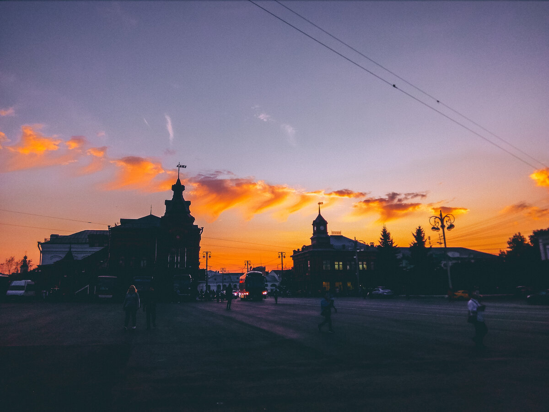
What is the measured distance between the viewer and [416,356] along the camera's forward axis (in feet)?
29.8

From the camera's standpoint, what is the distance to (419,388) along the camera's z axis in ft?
20.6

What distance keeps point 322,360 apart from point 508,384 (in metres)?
3.86

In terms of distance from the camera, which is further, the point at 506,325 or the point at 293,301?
the point at 293,301

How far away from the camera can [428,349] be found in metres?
9.91

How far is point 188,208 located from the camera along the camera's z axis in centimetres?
6881

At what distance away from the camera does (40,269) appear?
68312 mm

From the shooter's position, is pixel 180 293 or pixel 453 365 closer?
pixel 453 365

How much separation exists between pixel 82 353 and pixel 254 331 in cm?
668

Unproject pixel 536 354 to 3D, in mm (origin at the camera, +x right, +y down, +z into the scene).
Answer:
(6568, 3723, 8984)

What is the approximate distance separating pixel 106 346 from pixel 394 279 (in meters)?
62.7

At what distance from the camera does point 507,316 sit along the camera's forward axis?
1936cm

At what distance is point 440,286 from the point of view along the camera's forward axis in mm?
51062

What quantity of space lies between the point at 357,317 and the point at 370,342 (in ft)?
31.0

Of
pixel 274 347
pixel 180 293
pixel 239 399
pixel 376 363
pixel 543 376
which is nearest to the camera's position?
pixel 239 399

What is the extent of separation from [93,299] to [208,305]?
18983mm

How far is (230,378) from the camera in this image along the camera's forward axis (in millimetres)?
7121

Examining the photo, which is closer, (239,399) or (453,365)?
(239,399)

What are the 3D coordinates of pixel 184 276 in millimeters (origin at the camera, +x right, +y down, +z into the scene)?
(-12286, 9611, 48719)

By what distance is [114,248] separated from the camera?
59.7m

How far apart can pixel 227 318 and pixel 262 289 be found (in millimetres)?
33666

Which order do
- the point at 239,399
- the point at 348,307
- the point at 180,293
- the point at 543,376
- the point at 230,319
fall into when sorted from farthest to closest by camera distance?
the point at 180,293, the point at 348,307, the point at 230,319, the point at 543,376, the point at 239,399

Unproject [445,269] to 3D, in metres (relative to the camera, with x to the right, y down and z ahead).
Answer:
(25.07, 9.36, 52.56)
